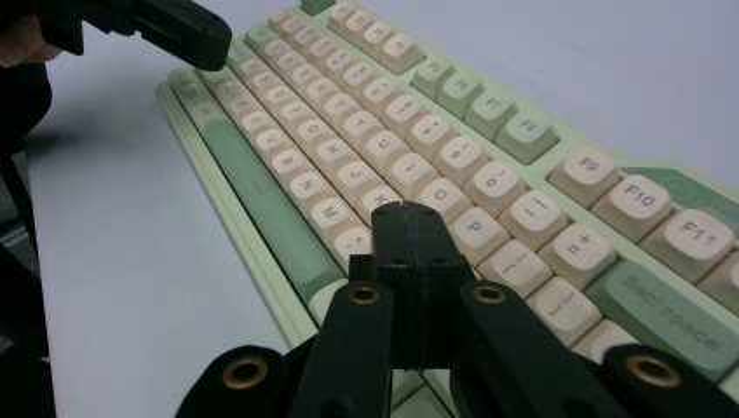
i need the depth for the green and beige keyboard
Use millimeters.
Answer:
191 mm from the camera.
